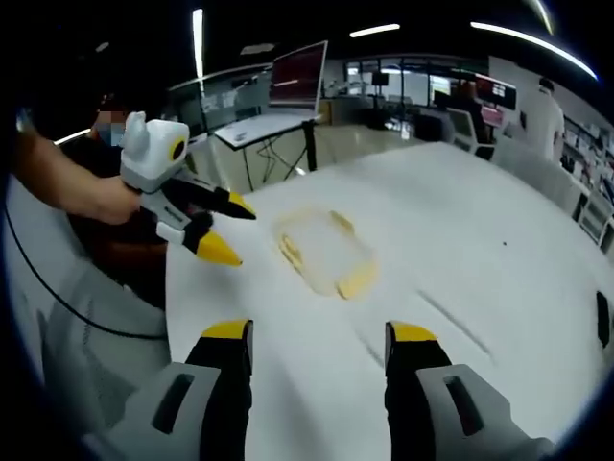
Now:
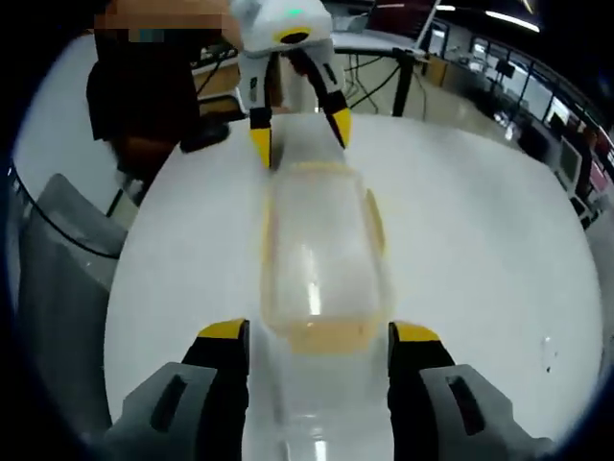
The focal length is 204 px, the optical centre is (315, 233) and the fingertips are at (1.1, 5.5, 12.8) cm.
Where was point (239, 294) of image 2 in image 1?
[292, 306]
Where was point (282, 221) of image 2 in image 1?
[299, 249]
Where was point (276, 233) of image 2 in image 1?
[300, 257]
